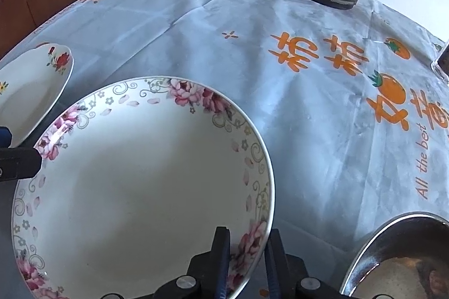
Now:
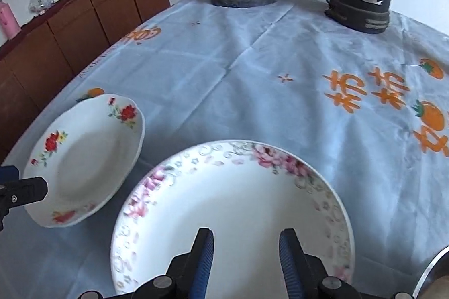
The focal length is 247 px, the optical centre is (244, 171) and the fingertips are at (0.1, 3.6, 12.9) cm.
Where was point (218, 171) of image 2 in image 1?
[133, 111]
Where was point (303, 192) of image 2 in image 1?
[221, 131]
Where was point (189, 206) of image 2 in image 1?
[100, 149]
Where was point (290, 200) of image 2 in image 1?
[204, 139]
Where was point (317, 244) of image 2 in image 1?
[233, 193]
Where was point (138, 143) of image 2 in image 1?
[62, 87]
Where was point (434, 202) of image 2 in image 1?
[387, 176]
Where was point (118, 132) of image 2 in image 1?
[51, 80]
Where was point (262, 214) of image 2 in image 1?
[172, 155]
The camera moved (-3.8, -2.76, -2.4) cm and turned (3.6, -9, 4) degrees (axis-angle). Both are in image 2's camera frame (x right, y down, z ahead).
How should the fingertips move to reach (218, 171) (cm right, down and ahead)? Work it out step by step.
In image 1: (133, 111)
Lens distortion: too large to triangulate
Estimated depth ≈ 21.3 cm
Right of the camera = (x − centre x) × depth ÷ focal length = (218 − 244) × 21.3 ÷ 247 = -2.2 cm
Down from the camera = (y − centre y) × depth ÷ focal length = (171 − 171) × 21.3 ÷ 247 = 0.0 cm
From the fingertips = (right, down, depth) − fingertips = (-2.2, 0.0, 21.3) − (0.1, 3.6, 12.9) = (-2.3, -3.6, 8.4) cm
Between the fingers? no
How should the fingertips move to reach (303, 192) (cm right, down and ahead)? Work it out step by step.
In image 1: (221, 131)
Lens distortion: small
Without the rotation = (221, 131) rotated by (-3.6, 9, -4) degrees = (258, 147)
Shift in x = 258 − 303 = -45 px
Pixels from centre = 258 − 244 = 14 px
Depth = (focal length × move right − pixels from centre × move ahead) ÷ shift = (247 × (-3.8) − 14 × (-2.4)) ÷ (-45) = (-938.6 − (-33.6)) ÷ (-45) = -905 ÷ (-45) = 20.1 cm
Right of the camera = (x − centre x) × depth ÷ focal length = (303 − 244) × 20.1 ÷ 247 = 4.8 cm
Down from the camera = (y − centre y) × depth ÷ focal length = (192 − 171) × 20.1 ÷ 247 = 1.7 cm
From the fingertips = (right, down, depth) − fingertips = (4.8, 1.7, 20.1) − (0.1, 3.6, 12.9) = (4.7, -1.9, 7.2) cm
Between the fingers? no
